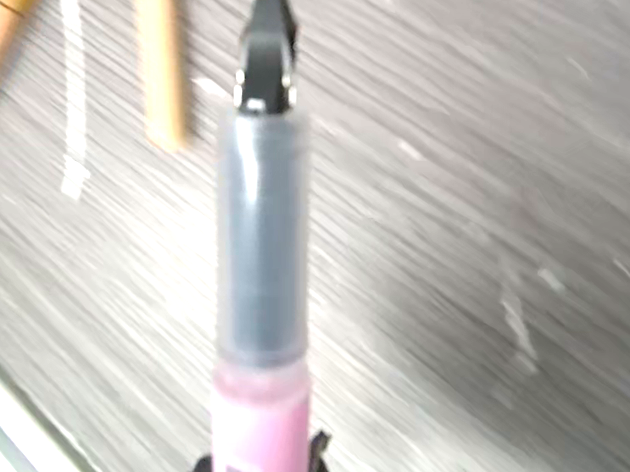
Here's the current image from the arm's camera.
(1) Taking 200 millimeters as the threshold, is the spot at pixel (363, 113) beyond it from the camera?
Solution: no
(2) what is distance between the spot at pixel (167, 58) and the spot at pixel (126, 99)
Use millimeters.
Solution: approximately 23 millimeters
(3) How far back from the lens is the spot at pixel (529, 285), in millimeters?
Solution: approximately 146 millimeters
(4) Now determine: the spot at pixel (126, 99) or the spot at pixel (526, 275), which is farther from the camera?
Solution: the spot at pixel (126, 99)
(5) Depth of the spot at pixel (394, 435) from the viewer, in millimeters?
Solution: approximately 159 millimeters
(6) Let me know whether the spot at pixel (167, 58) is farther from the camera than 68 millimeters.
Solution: yes
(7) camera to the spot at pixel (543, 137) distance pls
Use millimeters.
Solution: approximately 141 millimeters
